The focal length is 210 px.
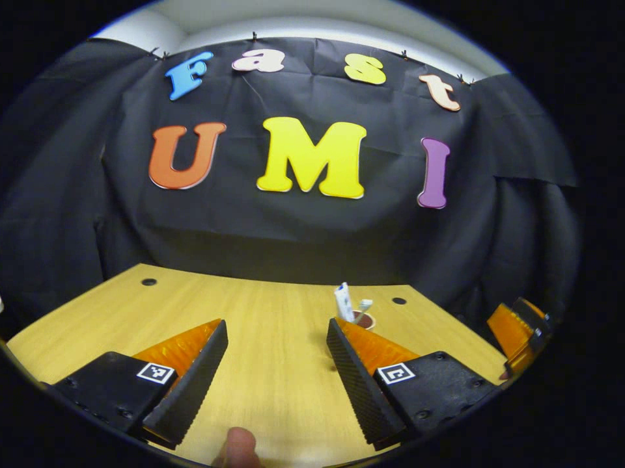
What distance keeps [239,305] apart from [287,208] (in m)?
0.373

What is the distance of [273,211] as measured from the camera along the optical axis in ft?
2.138

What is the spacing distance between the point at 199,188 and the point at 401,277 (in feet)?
2.805

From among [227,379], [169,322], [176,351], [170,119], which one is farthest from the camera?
[170,119]

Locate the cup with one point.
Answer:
(363, 320)

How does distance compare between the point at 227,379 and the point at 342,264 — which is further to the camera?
the point at 342,264

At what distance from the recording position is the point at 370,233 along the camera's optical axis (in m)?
0.723

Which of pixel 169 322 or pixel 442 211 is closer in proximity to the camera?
pixel 169 322

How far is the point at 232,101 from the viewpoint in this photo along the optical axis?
56.7cm

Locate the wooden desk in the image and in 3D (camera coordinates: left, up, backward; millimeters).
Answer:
[271,390], at (61, -327, -274)

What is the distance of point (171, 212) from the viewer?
58.8cm

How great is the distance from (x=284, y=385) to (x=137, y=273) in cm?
66.3

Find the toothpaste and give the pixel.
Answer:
(344,301)

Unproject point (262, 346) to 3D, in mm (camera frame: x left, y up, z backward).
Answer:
(105, -294, -405)

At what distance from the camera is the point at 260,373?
1.035ft

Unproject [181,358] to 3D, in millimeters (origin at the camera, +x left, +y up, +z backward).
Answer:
(60, -69, -68)

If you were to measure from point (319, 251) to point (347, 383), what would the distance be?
2.064 feet

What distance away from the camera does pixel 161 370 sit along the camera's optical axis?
0.049 meters

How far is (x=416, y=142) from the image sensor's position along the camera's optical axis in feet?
2.233

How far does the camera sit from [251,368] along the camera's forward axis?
1.061 feet
